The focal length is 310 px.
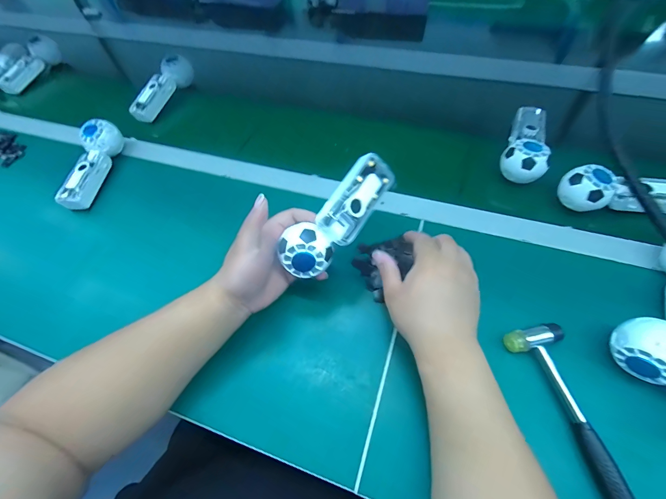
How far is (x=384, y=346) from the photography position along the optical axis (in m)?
0.383

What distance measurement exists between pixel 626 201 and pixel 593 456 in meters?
0.337

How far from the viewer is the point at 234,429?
358 mm

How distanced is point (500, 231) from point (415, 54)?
22.55 inches

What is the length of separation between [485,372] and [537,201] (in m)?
0.341

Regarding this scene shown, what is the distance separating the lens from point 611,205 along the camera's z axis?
43.9cm

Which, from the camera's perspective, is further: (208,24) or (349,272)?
(208,24)

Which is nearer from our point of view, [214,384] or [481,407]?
[481,407]

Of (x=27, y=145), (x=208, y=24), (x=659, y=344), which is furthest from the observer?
(x=208, y=24)

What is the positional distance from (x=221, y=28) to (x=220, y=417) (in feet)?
3.648

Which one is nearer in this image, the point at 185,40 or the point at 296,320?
the point at 296,320

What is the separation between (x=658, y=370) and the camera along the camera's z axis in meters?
0.306

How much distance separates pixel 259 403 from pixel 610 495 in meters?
0.356

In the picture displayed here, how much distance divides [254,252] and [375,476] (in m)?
0.258

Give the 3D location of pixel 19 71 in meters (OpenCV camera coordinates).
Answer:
(-0.731, -0.416, 0.729)

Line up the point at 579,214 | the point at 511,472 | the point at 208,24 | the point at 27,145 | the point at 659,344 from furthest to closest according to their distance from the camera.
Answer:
the point at 208,24 → the point at 27,145 → the point at 579,214 → the point at 659,344 → the point at 511,472

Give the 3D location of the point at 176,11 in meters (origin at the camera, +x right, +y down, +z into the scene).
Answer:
(-0.478, -0.729, 0.956)

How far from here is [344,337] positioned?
1.305 feet

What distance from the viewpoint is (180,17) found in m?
0.964

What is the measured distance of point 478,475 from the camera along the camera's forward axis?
255 mm

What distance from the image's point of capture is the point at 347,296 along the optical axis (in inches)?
16.59

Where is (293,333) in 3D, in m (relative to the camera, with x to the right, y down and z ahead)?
(-0.051, 0.109, 0.403)

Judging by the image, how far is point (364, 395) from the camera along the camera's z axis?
35.8cm
